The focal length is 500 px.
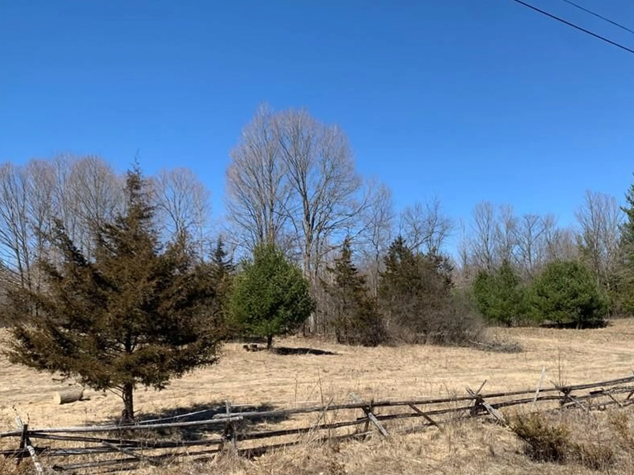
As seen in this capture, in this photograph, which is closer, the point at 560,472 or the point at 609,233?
the point at 560,472

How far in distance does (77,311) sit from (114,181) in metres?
29.6

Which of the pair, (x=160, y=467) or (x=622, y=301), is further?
(x=622, y=301)

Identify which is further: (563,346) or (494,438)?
(563,346)

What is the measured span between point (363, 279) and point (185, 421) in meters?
20.8

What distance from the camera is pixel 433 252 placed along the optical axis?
106 feet

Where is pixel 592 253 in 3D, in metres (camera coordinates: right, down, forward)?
(26.97, 1.58, 48.11)

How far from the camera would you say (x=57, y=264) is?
10.5m

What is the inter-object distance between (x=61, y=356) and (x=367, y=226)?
3190 centimetres

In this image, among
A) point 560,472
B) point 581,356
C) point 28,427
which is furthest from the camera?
point 581,356

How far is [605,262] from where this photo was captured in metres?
48.0

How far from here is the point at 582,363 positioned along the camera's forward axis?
2065cm

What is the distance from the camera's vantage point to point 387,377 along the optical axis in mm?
16795

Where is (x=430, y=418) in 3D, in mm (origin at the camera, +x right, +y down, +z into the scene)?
(2087, 3348, 8968)

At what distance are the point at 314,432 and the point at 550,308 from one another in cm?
3254

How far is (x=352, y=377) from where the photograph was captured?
55.3ft

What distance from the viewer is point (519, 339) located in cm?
3067

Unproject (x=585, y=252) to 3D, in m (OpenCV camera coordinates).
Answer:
(26.42, 1.47, 48.44)

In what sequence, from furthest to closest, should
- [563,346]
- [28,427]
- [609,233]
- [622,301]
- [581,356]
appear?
[609,233] → [622,301] → [563,346] → [581,356] → [28,427]

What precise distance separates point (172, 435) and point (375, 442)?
12.6 ft

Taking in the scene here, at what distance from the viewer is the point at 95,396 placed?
13644 millimetres

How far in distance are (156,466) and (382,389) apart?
327 inches

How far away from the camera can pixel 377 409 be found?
10.1 m
